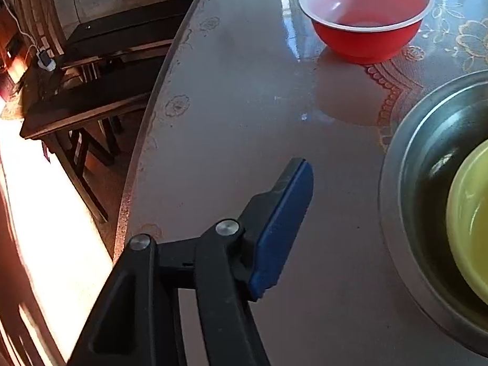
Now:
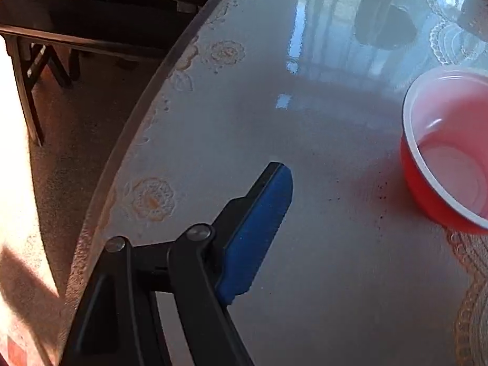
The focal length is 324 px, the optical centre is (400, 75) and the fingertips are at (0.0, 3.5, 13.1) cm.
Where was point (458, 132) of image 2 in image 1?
[366, 10]
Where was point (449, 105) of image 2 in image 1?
out of view
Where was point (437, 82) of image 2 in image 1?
out of view
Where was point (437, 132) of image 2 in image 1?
[347, 14]
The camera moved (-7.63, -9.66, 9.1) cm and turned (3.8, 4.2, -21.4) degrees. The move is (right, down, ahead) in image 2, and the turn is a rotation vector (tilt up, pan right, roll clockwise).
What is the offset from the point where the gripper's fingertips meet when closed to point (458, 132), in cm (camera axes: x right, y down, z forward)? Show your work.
In image 1: (366, 10)
Lens distortion: small
Without the rotation = (366, 10) rotated by (-3.8, -4.2, 21.4) degrees = (365, 19)
Parallax in y = 19 - 132 = -113 px
Pixels from centre = 19 - 75 = -56 px
Depth = (focal length * move down - pixels from centre * move ahead) / parallax = (324 * (-9.66) - (-56) * 9.1) / (-113) = (-3129.84 - (-509.6)) / (-113) = -2620.24 / (-113) = 23.2 cm
Right of the camera = (x - centre x) * depth / focal length = (458 - 400) * 23.2 / 324 = 4.2 cm
Down from the camera = (y - centre y) * depth / focal length = (132 - 75) * 23.2 / 324 = 4.1 cm
Offset = (right, down, depth) - fingertips = (4.2, 4.1, 23.2) - (0.0, 3.5, 13.1) = (4.2, 0.6, 10.1) cm
If I closed now, would that point be between the fingertips? no
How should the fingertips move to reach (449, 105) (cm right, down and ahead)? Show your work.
In image 1: out of view, so can't triangulate
Estimated depth ~ 21.4 cm
Right of the camera = (x - centre x) * depth / focal length = (449 - 400) * 21.4 / 324 = 3.2 cm
Down from the camera = (y - centre y) * depth / focal length = (105 - 75) * 21.4 / 324 = 2.0 cm
Offset = (right, down, depth) - fingertips = (3.2, 2.0, 21.4) - (0.0, 3.5, 13.1) = (3.2, -1.5, 8.3) cm
If I closed now, would that point be between the fingertips? no
